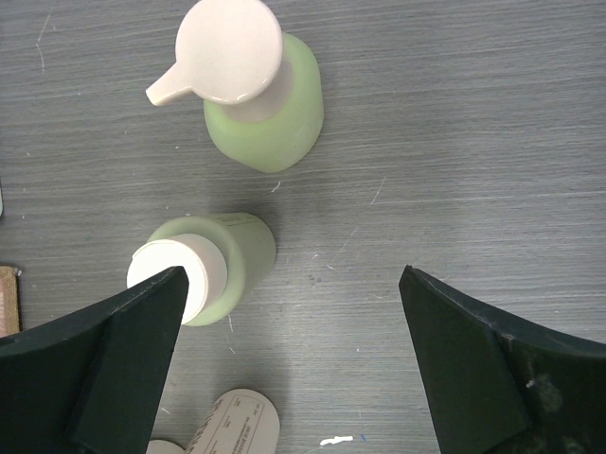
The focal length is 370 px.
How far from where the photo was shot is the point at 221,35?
0.161 meters

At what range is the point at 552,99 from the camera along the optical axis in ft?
1.032

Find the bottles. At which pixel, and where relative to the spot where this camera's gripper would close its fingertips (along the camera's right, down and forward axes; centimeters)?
[204, 270], offset (-4.6, 0.2, 4.3)

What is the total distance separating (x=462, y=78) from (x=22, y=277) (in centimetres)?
46.3

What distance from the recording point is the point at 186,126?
1.139 ft

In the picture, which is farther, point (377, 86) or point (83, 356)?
point (377, 86)

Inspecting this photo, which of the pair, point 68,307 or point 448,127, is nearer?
point 448,127

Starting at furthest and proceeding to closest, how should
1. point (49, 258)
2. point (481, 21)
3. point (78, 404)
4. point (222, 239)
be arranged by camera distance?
point (49, 258), point (481, 21), point (222, 239), point (78, 404)

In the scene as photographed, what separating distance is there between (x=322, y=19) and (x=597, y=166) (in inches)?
10.62

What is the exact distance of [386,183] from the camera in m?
0.333

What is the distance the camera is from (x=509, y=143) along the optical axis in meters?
0.320

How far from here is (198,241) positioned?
0.205 metres

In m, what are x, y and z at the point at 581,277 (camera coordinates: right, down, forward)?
(0.248, 0.040, 0.321)

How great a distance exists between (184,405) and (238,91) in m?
0.322

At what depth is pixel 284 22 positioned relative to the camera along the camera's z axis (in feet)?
1.092

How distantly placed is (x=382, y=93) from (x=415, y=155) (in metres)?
0.063

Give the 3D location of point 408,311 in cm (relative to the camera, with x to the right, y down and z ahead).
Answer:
(4.3, 3.1, 14.3)

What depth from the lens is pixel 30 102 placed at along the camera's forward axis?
0.361 metres
